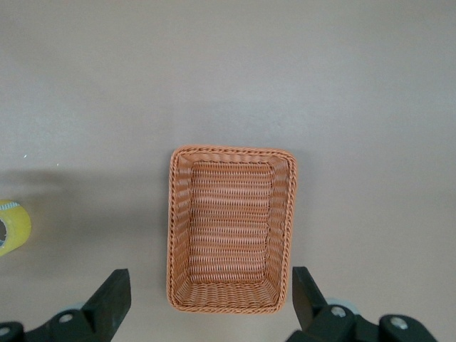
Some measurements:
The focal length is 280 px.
Determine the physical width of the basket located at (231, 194). Answer: 0.240 metres
If I'm looking through this camera, how far away is the basket located at (231, 194)? Answer: 0.589 metres
